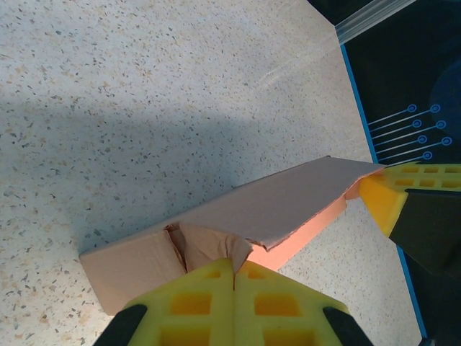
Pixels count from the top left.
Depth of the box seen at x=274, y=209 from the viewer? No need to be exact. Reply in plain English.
It's roughly 4 in from the lens.

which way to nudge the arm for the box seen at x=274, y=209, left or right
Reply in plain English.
My answer: right.

